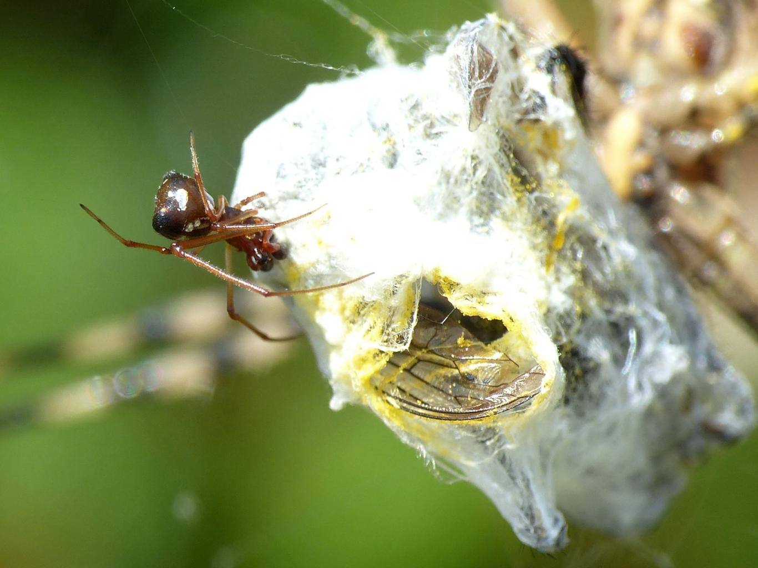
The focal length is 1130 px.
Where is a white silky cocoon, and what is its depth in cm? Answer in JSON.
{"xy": [505, 262], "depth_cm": 2.8}
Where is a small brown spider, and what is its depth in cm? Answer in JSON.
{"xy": [216, 226], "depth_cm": 3.0}
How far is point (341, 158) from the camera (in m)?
0.028
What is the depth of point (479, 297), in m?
0.027
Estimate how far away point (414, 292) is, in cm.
2.7
